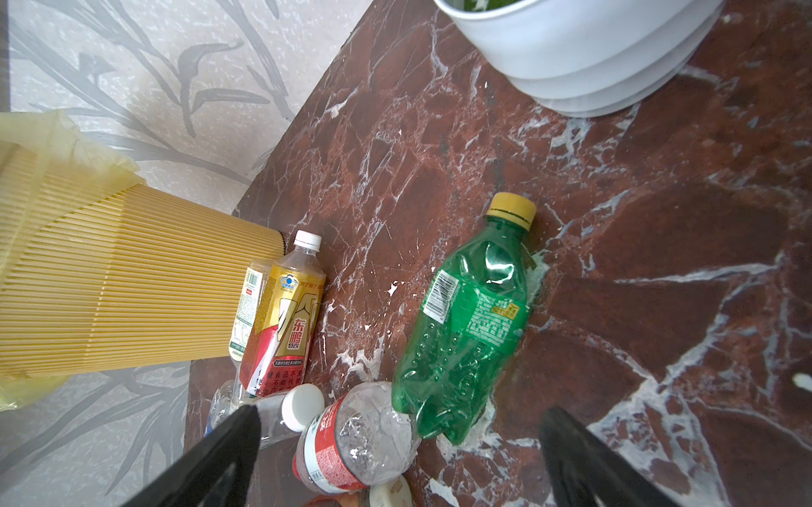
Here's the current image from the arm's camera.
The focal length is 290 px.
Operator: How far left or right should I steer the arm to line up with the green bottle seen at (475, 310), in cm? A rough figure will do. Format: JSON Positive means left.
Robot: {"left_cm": -6}
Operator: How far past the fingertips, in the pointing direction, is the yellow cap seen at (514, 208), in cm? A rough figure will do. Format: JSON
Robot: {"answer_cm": 12}
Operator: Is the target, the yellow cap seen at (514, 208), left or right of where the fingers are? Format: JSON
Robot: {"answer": "right"}
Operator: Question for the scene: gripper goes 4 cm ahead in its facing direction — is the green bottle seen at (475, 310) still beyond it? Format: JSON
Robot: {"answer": true}
